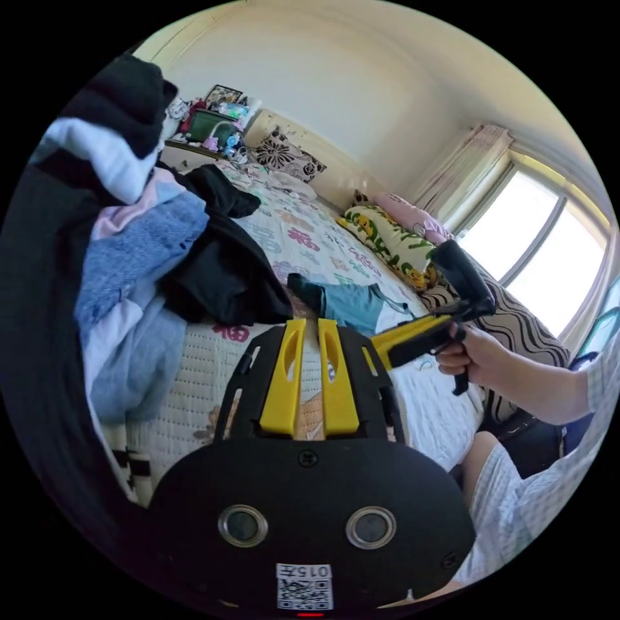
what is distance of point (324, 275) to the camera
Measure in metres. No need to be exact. about 0.47 m
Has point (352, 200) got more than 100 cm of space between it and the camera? yes
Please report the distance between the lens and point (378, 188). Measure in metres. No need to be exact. about 1.81 m
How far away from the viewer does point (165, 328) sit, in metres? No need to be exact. about 0.16 m
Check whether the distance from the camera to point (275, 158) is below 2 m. yes
